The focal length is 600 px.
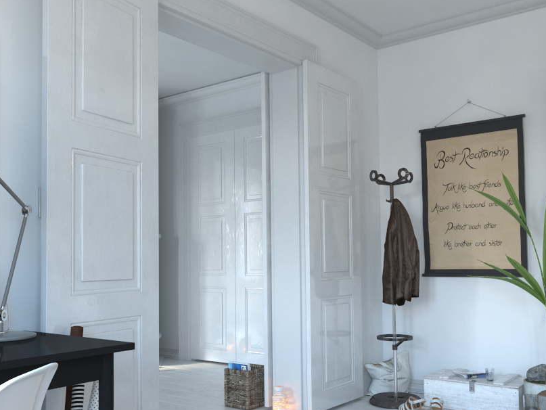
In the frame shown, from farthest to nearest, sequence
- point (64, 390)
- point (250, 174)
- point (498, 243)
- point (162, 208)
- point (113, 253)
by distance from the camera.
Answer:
point (162, 208) → point (250, 174) → point (498, 243) → point (113, 253) → point (64, 390)

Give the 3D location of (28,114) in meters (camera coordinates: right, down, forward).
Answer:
(-1.01, -0.37, 2.51)

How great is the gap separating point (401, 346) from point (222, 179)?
8.08 ft

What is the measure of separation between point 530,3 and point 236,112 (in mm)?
2818

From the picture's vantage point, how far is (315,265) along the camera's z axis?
3.95 meters

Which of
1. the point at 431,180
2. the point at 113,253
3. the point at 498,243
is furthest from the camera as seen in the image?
the point at 431,180

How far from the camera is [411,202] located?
4.72 metres

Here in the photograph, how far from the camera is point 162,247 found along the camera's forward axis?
6.61 meters

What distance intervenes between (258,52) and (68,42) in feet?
4.94

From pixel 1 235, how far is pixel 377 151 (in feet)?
10.6

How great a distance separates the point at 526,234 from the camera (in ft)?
13.6

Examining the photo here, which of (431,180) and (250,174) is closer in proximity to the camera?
(431,180)

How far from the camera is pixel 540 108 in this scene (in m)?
4.17

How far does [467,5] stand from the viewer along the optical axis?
434 cm

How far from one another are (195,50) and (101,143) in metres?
2.75

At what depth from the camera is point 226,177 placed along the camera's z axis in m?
6.01

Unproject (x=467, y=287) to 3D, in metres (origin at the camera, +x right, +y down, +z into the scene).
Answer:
(1.43, 0.61, 4.39)

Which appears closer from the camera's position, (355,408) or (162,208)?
(355,408)

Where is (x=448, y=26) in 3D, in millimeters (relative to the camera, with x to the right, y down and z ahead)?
(1323, -1343, 4571)

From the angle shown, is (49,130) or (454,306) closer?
(49,130)

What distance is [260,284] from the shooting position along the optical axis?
223 inches

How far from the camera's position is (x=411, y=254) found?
418 cm

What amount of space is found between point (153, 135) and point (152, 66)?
34cm
